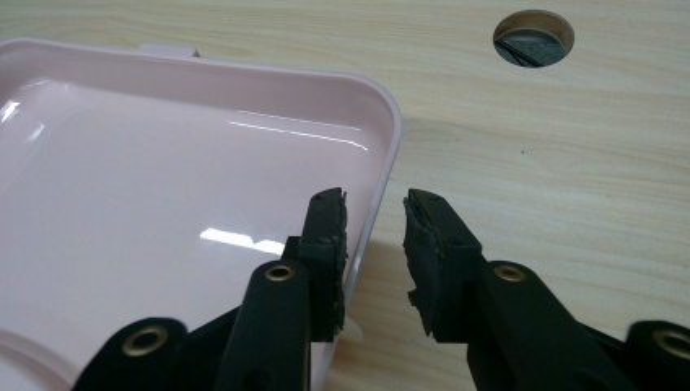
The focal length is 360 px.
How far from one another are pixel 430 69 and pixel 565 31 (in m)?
0.092

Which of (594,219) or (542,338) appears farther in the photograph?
(594,219)

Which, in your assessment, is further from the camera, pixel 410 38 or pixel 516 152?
pixel 410 38

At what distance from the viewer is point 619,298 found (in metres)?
0.173

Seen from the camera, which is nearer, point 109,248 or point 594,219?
point 109,248

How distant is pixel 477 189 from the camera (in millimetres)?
207

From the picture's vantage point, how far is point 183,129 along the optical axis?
0.170 metres

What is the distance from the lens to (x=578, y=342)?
0.053 m

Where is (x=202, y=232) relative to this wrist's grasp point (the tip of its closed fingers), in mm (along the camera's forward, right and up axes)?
(29, -66, -8)

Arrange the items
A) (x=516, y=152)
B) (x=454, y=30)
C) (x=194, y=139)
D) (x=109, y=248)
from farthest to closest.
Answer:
(x=454, y=30)
(x=516, y=152)
(x=194, y=139)
(x=109, y=248)

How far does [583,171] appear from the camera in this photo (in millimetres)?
198

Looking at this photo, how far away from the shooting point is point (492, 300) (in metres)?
0.064

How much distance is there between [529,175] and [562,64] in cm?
8.1

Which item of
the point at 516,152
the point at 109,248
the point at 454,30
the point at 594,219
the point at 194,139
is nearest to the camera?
the point at 109,248

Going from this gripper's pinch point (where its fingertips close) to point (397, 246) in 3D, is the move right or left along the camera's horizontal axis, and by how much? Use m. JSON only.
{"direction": "right", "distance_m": 0.022}

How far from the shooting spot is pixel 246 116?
0.545ft

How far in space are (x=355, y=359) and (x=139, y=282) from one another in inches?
4.48

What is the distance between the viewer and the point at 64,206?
0.162 m

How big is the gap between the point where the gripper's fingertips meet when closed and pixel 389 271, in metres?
0.098

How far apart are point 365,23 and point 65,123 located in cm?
20.7

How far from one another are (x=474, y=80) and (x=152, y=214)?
0.205 meters

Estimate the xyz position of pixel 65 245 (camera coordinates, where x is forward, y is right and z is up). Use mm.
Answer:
(150, -119, -22)

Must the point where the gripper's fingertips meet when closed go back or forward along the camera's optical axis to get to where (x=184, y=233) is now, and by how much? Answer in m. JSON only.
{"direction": "forward", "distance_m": 0.030}

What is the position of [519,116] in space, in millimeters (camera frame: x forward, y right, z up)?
(217, 108, 48)

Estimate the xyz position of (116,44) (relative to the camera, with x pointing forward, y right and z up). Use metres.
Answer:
(0.325, -0.211, 0.139)

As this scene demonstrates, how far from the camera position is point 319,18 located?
283 mm

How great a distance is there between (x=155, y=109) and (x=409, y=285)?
16.1 centimetres
